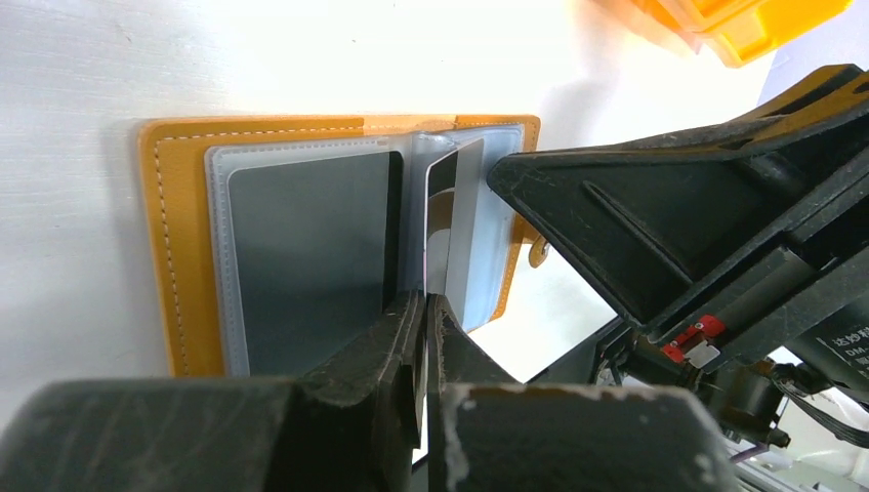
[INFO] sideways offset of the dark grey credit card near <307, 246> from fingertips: Left: 33 millimeters
